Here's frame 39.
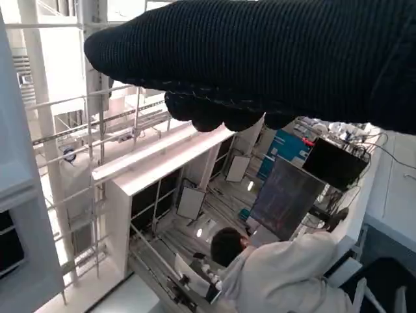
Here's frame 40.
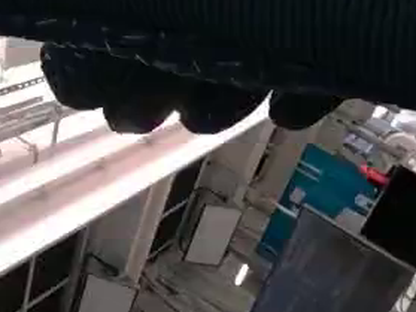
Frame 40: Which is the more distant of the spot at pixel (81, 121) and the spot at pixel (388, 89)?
The spot at pixel (81, 121)
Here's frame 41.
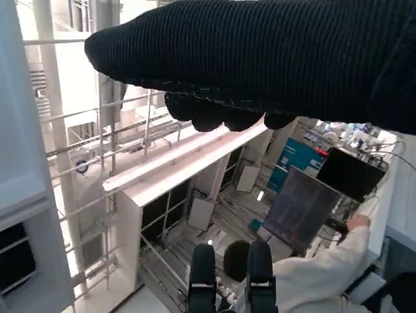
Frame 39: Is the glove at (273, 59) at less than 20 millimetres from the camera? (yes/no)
No
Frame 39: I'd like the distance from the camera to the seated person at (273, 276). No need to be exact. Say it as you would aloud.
Eight hundred eighty-one millimetres
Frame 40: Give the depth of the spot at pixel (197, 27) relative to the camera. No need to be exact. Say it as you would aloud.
Sixty-eight millimetres
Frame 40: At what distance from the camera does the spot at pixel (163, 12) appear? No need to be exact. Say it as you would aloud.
Sixty-nine millimetres
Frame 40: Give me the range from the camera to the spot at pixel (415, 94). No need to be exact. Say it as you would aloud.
Sixty-five millimetres
